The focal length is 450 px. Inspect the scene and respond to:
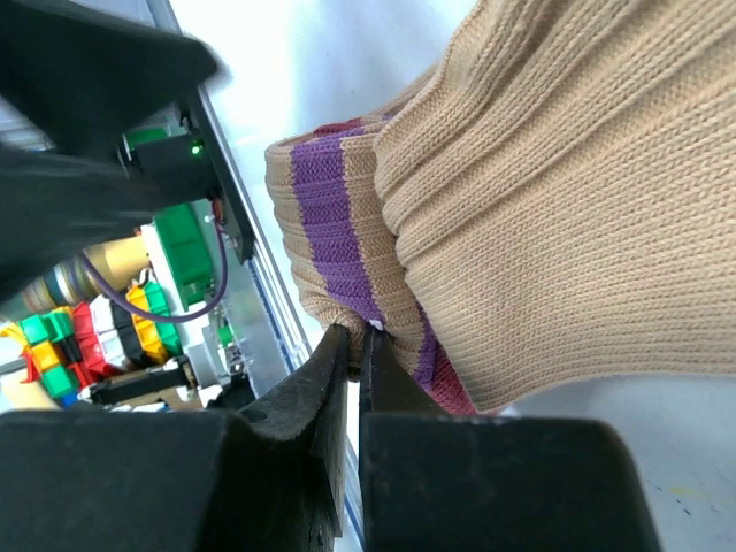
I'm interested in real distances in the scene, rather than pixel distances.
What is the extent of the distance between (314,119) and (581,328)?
150 millimetres

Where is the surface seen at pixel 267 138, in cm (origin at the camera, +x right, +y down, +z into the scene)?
(-6.6, -8.1, 27.1)

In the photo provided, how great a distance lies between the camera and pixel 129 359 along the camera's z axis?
252.3 cm

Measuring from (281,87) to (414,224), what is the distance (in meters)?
0.152

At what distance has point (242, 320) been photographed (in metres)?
0.678

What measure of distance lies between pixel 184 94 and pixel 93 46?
0.029 m

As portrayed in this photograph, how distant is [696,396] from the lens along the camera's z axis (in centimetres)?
8.1

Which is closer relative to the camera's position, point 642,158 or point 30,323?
point 642,158

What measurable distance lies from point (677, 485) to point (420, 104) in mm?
94

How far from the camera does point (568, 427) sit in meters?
0.033

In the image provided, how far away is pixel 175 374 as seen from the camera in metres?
1.111

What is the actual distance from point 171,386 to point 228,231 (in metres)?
0.810

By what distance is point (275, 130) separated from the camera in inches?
9.92

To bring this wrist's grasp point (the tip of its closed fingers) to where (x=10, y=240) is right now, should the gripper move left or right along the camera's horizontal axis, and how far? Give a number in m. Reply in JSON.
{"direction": "left", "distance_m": 0.081}

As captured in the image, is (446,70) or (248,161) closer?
(446,70)

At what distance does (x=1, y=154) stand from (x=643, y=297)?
0.420 ft

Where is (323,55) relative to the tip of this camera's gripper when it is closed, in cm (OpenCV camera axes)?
(-1.5, -10.1, 2.1)

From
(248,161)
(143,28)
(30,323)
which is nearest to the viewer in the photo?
(143,28)

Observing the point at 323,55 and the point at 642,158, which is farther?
the point at 323,55

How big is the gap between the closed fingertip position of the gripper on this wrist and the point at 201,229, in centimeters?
68.7

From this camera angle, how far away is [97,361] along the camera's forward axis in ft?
8.378

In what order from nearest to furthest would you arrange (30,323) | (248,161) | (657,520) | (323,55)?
(657,520) < (323,55) < (248,161) < (30,323)

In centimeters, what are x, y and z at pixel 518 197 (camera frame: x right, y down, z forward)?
(2.7, -1.5, 8.8)

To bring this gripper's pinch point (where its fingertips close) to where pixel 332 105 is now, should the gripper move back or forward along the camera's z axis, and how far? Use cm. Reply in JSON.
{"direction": "forward", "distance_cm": 2.7}

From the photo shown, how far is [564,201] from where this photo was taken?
0.268 feet

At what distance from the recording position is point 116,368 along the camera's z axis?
2519 millimetres

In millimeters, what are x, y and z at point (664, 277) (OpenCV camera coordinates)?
(46, 1, 73)
